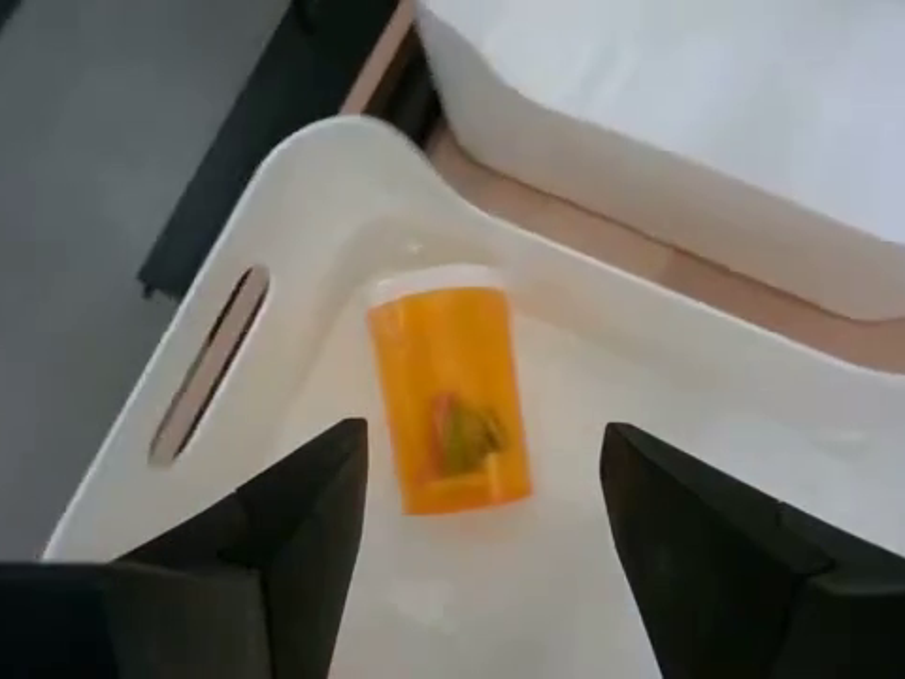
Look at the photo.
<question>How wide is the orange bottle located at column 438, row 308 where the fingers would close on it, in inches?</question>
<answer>1.4 in.</answer>
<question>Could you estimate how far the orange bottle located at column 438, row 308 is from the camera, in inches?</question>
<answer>6.6 in.</answer>
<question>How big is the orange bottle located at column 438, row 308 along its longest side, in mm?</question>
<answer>65 mm.</answer>
